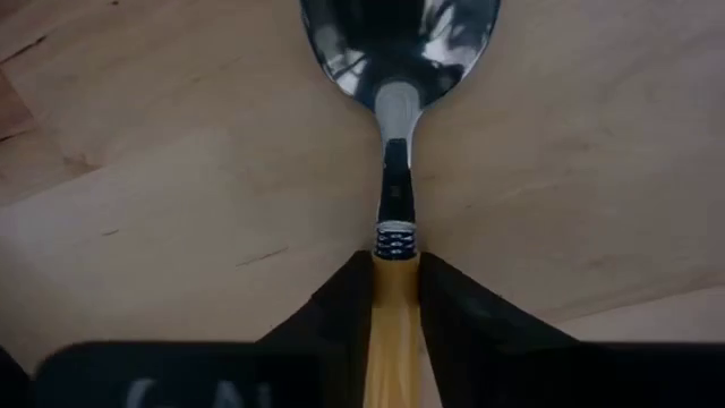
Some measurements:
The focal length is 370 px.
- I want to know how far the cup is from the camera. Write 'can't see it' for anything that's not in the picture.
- can't see it
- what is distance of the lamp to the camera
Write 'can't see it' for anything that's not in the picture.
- can't see it
- Are the camera and the point at <555, 146> more than 40 millimeters apart? Return a boolean.
- true
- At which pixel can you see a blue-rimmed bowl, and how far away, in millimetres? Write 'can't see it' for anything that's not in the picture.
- can't see it
